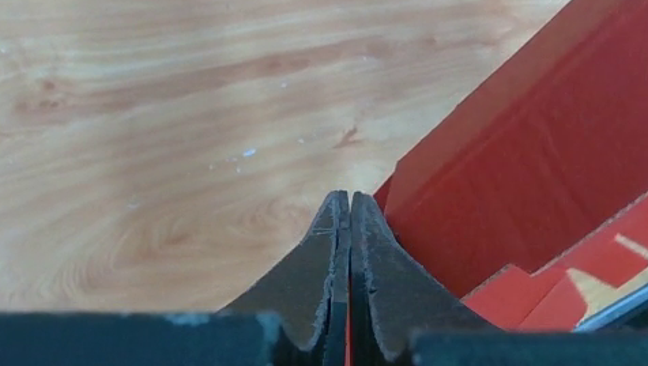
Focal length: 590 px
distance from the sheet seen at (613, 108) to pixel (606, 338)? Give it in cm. 7.9
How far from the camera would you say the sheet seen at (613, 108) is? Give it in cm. 10.0
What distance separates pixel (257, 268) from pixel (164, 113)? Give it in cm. 11.5
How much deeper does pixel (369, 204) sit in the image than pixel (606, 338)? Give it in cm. 9.9
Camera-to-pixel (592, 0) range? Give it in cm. 10.8
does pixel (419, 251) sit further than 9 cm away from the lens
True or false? true
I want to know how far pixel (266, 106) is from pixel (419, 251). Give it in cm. 29.5
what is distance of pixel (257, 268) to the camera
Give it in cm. 38.9
